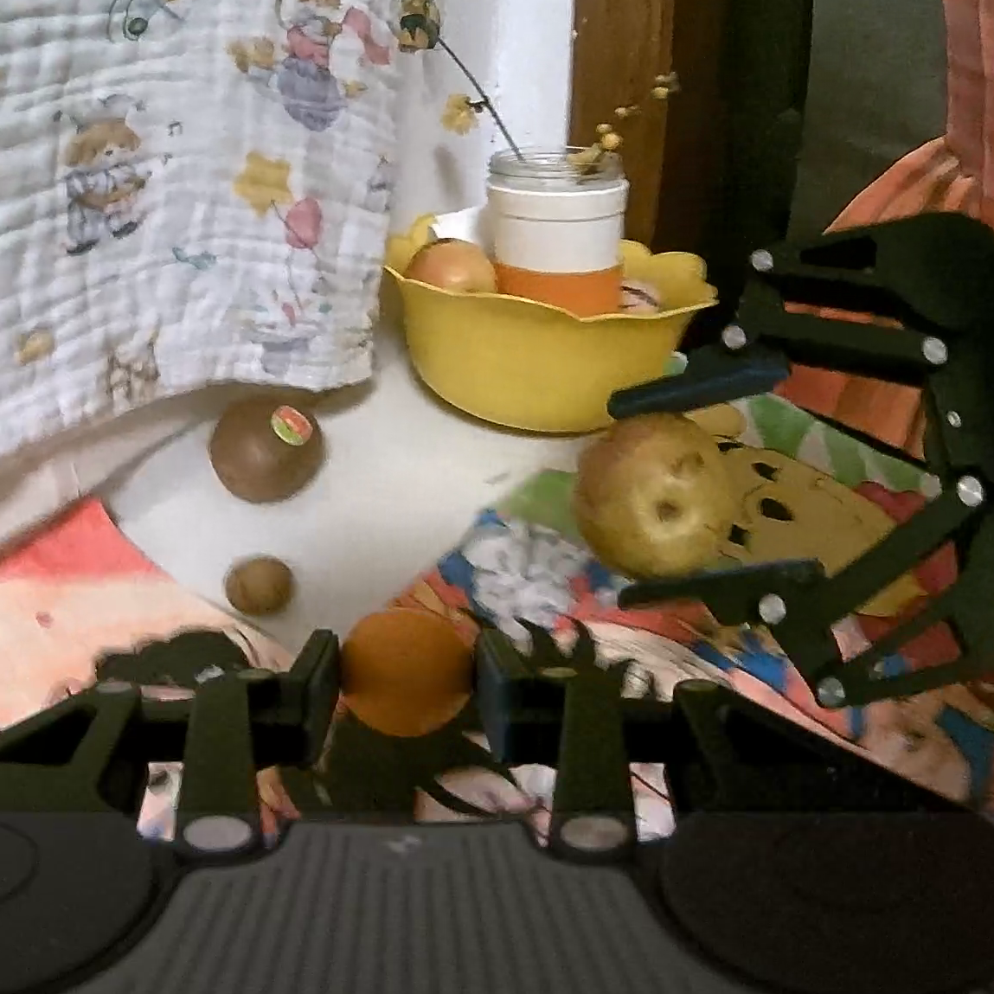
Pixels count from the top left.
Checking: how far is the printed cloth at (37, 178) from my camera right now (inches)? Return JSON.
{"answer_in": 7.8}
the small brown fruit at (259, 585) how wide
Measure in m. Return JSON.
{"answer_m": 0.031}
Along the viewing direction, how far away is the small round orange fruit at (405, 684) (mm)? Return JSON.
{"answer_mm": 156}
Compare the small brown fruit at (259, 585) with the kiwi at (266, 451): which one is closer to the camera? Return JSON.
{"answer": "small brown fruit"}
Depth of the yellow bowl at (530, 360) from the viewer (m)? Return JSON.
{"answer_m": 0.339}
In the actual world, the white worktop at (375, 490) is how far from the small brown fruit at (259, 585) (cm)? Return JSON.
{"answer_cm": 10.6}
